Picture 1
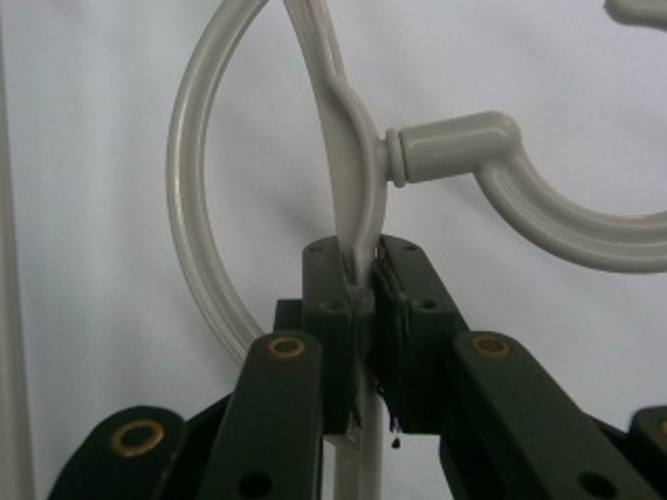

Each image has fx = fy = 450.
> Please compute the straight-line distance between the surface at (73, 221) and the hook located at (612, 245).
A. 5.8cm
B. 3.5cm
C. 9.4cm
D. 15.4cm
D
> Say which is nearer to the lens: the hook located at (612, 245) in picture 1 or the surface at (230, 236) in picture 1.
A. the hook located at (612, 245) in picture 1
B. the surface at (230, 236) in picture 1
A
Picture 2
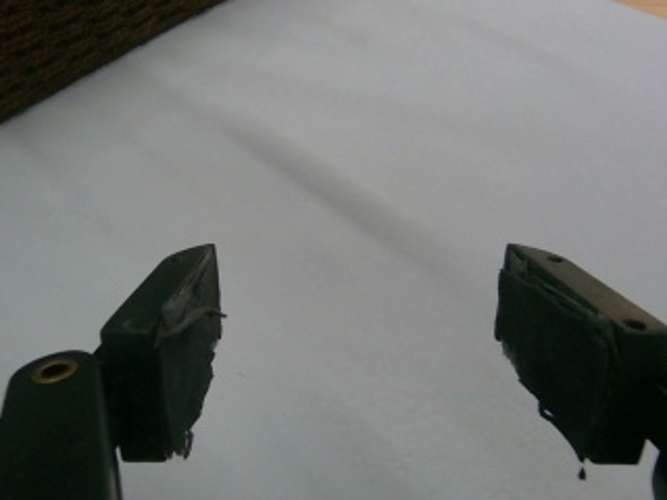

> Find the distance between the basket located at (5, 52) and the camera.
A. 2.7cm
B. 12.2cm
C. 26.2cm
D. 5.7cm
C
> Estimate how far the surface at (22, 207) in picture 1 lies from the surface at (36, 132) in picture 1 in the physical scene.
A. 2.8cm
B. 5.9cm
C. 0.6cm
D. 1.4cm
A
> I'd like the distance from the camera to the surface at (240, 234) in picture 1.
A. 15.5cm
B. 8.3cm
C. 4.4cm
A
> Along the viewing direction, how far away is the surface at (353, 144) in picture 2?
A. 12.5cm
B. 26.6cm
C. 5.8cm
B
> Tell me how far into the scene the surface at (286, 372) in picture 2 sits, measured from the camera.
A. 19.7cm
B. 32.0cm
A
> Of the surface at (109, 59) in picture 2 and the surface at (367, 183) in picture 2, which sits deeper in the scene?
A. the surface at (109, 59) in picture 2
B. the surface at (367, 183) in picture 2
A
